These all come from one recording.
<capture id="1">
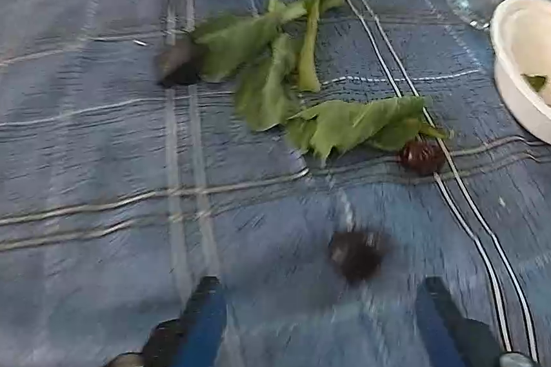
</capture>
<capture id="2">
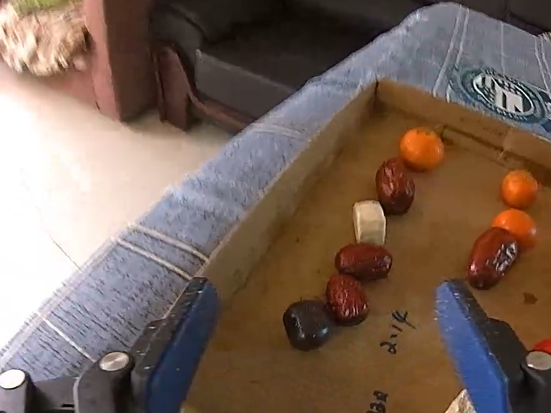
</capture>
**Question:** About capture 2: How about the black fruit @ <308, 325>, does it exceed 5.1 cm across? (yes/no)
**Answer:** No.

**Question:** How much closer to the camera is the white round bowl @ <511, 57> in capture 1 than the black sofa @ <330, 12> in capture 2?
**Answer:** 114.7 cm.

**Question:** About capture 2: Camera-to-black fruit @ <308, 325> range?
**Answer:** 17.6 cm.

